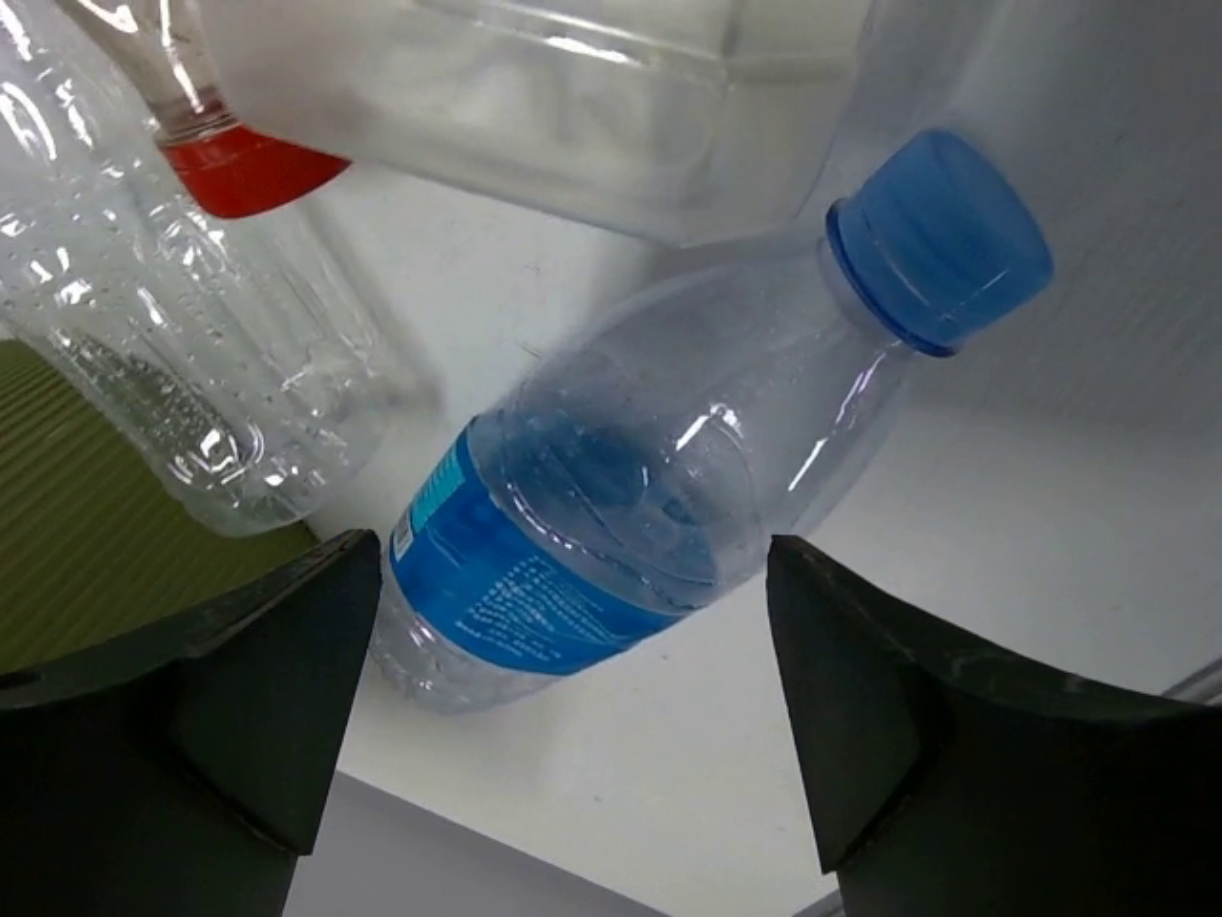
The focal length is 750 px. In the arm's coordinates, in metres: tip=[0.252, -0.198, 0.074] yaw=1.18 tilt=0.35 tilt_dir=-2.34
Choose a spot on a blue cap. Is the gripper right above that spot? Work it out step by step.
Blue cap: at (940, 247)
Going straight down, the gripper lands at: (617, 450)
Offset right in the picture ≈ 0.052 m
Offset up in the picture ≈ 0.063 m
Picture right, in the arm's axes = (cos(yaw), sin(yaw)) = (cos(1.18), sin(1.18)) = (0.381, 0.925)
Picture up, in the arm's axes = (-sin(yaw), cos(yaw)) = (-0.925, 0.381)
Move = offset right × picture right + offset up × picture up = 0.052 × (0.381, 0.925) + 0.063 × (-0.925, 0.381) = (-0.038, 0.072) m
Target = tip + move = (0.252, -0.198) + (-0.038, 0.072) = (0.214, -0.126) m
Distance to move = √((-0.038)² + 0.072²) = 0.081 m
Lined up (within 0.02 m)? 0.081 ≥ 0.02, so no
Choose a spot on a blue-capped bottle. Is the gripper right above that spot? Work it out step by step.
Blue-capped bottle: at (617, 495)
Going straight down, the gripper lands at: (617, 450)
Offset right in the picture ≈ 0.002 m
Offset up in the picture ≈ -0.010 m
Picture right, in the arm's axes = (cos(yaw), sin(yaw)) = (cos(1.18), sin(1.18)) = (0.381, 0.925)
Picture up, in the arm's axes = (-sin(yaw), cos(yaw)) = (-0.925, 0.381)
Move = offset right × picture right + offset up × picture up = 0.002 × (0.381, 0.925) + (-0.010) × (-0.925, 0.381) = (0.010, -0.002) m
Target = tip + move = (0.252, -0.198) + (0.010, -0.002) = (0.262, -0.200) m
Distance to move = √(0.010² + (-0.002)²) = 0.010 m
Lined up (within 0.02 m)? 0.010 < 0.02, so yes
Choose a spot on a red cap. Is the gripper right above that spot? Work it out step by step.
Red cap: at (239, 172)
Going straight down, the gripper lands at: (617, 450)
Offset right in the picture ≈ -0.080 m
Offset up in the picture ≈ 0.056 m
Picture right, in the arm's axes = (cos(yaw), sin(yaw)) = (cos(1.18), sin(1.18)) = (0.381, 0.925)
Picture up, in the arm's axes = (-sin(yaw), cos(yaw)) = (-0.925, 0.381)
Move = offset right × picture right + offset up × picture up = -0.080 × (0.381, 0.925) + 0.056 × (-0.925, 0.381) = (-0.082, -0.053) m
Target = tip + move = (0.252, -0.198) + (-0.082, -0.053) = (0.170, -0.251) m
Distance to move = √((-0.082)² + (-0.053)²) = 0.098 m
Lined up (within 0.02 m)? 0.098 ≥ 0.02, so no
